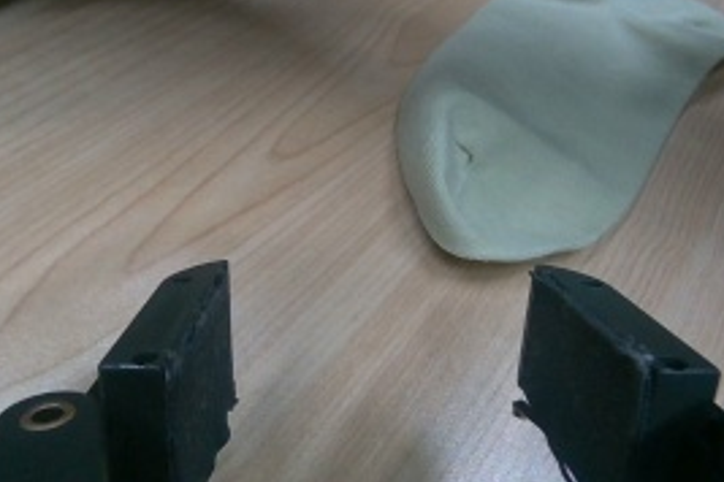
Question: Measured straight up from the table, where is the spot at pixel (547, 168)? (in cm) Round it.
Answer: about 0 cm

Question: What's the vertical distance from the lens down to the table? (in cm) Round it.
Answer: about 11 cm

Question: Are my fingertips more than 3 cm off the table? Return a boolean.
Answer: false

